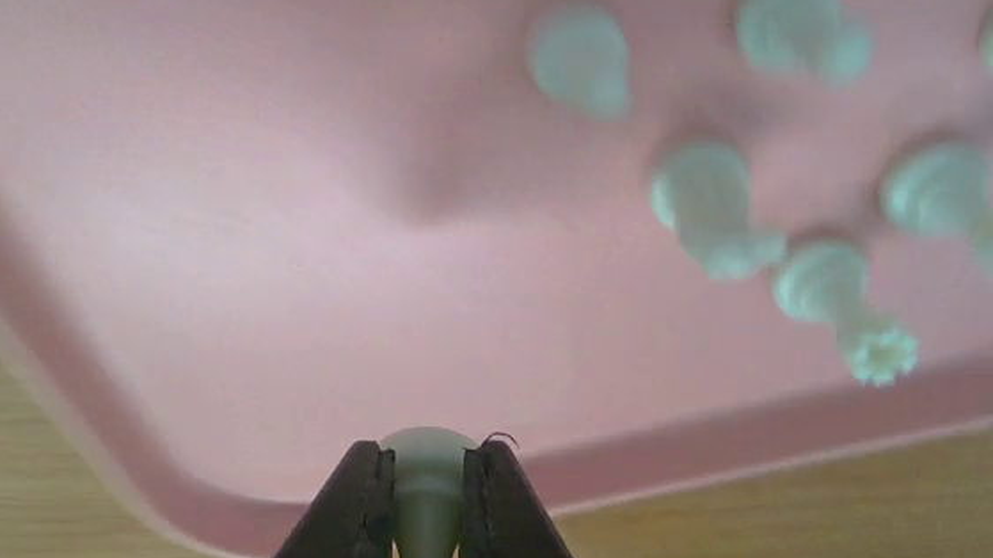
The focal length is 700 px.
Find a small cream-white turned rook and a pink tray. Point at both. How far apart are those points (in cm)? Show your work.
Small cream-white turned rook: pixel (821, 279), depth ≈ 13.3 cm
Pink tray: pixel (201, 102), depth ≈ 12.4 cm
Offset in the image plane ≈ 12.1 cm
Depth offset = 13.3 - 12.4 = 0.9 cm
Total distance = √(offset in the image plane² + depth offset²) = √(12.1² + 0.9²) = 12.1 cm
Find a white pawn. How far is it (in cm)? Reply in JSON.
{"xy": [935, 196], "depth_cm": 12.3}
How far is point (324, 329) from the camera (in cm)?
14.9
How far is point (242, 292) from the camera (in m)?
0.144
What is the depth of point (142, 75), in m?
0.121
